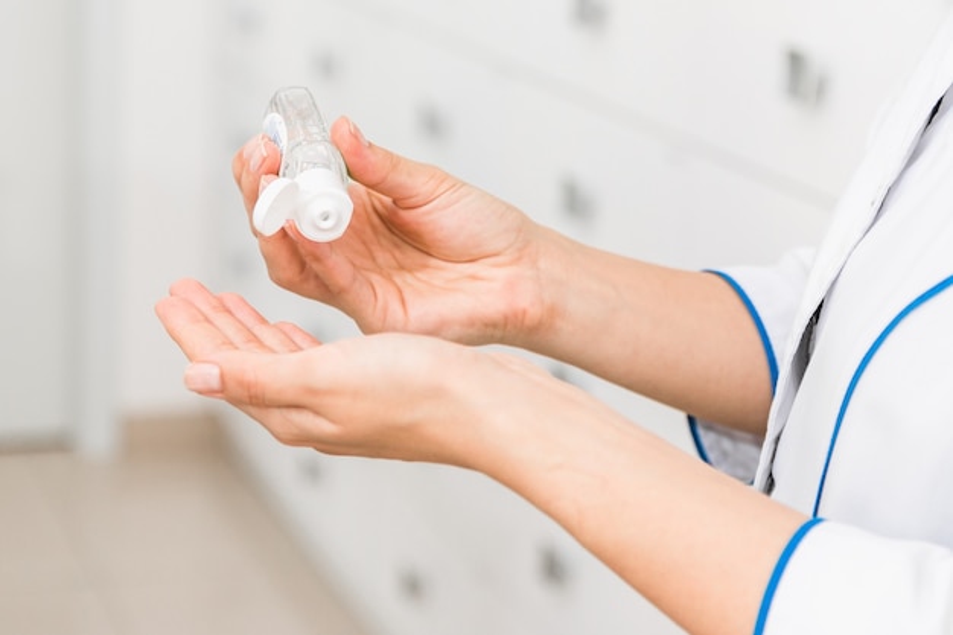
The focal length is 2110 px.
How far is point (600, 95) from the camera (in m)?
1.360
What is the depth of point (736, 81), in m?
1.225
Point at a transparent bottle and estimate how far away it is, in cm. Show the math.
Location: (303, 172)
Opposite edges: (293, 87), (312, 239)
Size in pixels = √((312 − 293)² + (239 − 87)²) = 153 px
Actual size ≈ 7.0 cm
Distance = focal length × actual size / size in pixels = 2110 × 7.0 / 153 = 96.5 cm
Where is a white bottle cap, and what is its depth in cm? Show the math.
Location: (305, 206)
Opposite edges: (254, 207), (353, 204)
Size in pixels = √((353 − 254)² + (207 − 204)²) = 99 px
Actual size ≈ 4.5 cm
Distance = focal length × actual size / size in pixels = 2110 × 4.5 / 99 = 95.9 cm
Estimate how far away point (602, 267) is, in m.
1.053
